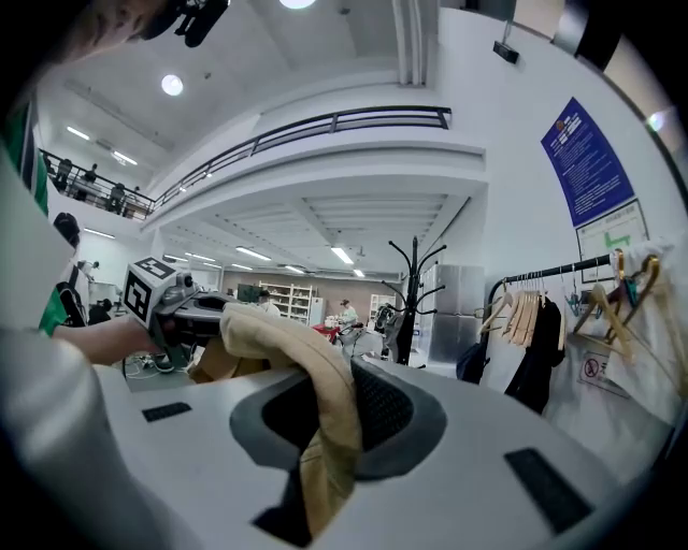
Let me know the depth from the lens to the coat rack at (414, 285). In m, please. The depth is 0.81 meters.
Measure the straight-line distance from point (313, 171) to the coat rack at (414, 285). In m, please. Somewhere around 1.30 meters.
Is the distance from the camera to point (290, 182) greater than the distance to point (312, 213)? Nope
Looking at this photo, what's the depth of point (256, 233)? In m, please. I'd say 3.47 meters.
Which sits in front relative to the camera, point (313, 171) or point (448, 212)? It looks like point (313, 171) is nearer.
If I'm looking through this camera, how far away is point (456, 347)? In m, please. It's 0.90 meters away.
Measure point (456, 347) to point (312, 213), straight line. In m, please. roughly 2.33 meters
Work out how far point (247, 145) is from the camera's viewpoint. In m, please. Roughly 2.01 meters.
